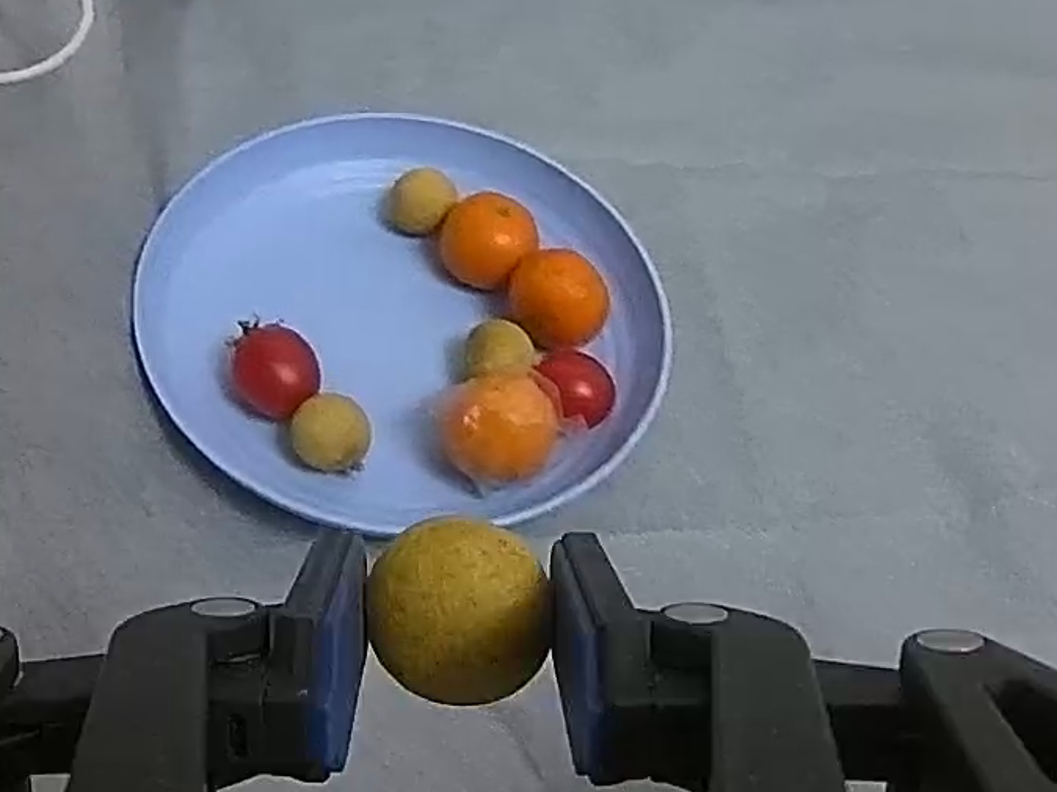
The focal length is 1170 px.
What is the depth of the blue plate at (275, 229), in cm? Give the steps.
True size ~ 19.6 cm
Edges: (136, 348), (664, 296)
Size in pixels = sqrt((664 - 136)**2 + (348 - 296)**2) = 531 px
Depth = focal length * true size / size in pixels = 1170 * 19.6 / 531 = 43.2 cm
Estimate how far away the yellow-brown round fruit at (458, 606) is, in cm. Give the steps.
True size ~ 2.2 cm
Edges: (458, 518), (458, 704)
Size in pixels = 704 - 518 = 186 px
Depth = focal length * true size / size in pixels = 1170 * 2.2 / 186 = 13.8 cm
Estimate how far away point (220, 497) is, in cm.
37.5
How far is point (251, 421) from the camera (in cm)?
39.9
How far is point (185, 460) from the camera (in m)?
0.376
